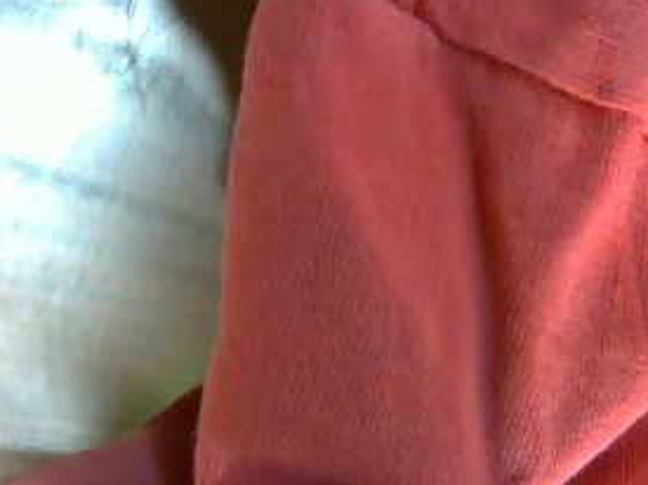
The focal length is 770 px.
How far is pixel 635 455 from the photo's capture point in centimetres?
16.1

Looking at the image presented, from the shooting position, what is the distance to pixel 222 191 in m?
0.17

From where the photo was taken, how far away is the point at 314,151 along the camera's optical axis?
0.396 feet

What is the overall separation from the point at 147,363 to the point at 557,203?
4.19 inches

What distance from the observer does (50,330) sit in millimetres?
184

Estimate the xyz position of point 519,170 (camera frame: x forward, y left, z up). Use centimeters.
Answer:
(14.7, -3.8, 1.4)

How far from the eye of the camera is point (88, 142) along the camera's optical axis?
157 mm

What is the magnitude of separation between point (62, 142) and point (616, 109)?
0.354ft

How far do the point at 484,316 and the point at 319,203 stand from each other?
0.05 metres

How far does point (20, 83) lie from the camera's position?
14.9 cm

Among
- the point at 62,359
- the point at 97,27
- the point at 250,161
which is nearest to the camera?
the point at 250,161

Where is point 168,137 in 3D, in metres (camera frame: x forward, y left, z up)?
(0.158, 0.030, 0.020)

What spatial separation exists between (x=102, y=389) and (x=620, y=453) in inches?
4.97

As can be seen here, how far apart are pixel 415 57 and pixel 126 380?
109 mm

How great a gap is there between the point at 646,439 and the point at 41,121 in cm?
14.2

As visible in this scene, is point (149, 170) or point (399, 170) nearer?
point (399, 170)

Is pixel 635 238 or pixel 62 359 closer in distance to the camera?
pixel 635 238

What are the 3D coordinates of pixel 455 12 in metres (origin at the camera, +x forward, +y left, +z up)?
(0.140, -0.024, 0.041)

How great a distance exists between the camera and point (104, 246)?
0.564 feet

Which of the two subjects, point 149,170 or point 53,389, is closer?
point 149,170

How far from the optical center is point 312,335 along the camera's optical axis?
0.360 ft

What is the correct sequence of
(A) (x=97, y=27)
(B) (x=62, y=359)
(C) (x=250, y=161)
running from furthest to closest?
(B) (x=62, y=359)
(A) (x=97, y=27)
(C) (x=250, y=161)

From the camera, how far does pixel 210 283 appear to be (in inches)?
7.11
